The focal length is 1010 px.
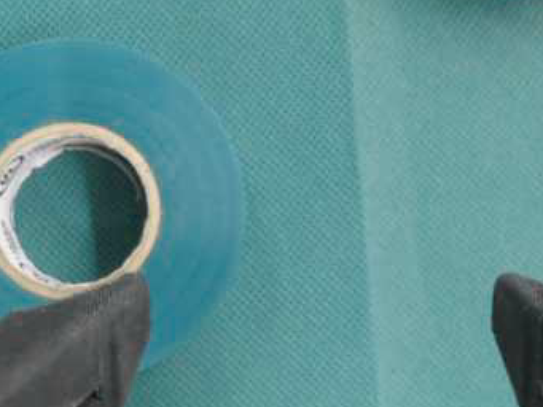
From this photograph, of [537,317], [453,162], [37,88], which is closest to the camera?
[537,317]

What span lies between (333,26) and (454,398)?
8.9 cm

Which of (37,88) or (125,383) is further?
(37,88)

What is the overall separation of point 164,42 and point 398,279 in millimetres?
75

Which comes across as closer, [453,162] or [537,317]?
[537,317]

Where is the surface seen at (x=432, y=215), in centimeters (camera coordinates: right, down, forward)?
(3.6, 0.3, 22.9)

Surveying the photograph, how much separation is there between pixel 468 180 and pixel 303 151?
3.8 cm

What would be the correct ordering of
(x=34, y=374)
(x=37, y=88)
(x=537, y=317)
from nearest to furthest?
(x=34, y=374) → (x=537, y=317) → (x=37, y=88)

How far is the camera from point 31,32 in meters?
0.23

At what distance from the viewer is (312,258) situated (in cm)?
22.7

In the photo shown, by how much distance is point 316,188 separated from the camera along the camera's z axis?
0.23 m

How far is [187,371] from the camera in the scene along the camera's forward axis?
0.23m

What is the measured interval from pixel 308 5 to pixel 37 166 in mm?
70

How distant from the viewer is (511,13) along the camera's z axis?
0.23 metres

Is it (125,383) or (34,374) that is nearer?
(34,374)

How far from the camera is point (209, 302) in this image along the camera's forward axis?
0.683 ft

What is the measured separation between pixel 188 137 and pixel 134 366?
0.07 meters

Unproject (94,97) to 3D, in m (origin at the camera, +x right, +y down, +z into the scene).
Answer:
(-0.036, -0.022, 0.210)

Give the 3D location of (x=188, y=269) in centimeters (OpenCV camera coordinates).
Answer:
(-1.7, 1.4, 20.8)

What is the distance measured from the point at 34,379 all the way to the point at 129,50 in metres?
0.11

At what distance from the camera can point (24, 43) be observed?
228 millimetres

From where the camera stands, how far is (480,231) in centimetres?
22.9

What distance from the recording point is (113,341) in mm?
146
